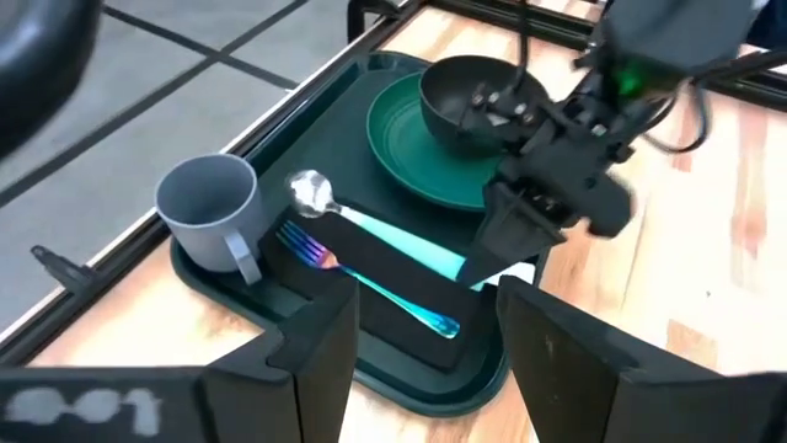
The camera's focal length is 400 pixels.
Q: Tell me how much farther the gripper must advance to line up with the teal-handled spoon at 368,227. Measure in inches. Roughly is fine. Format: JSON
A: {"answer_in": 13}
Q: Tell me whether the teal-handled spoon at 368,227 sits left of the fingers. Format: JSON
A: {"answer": true}
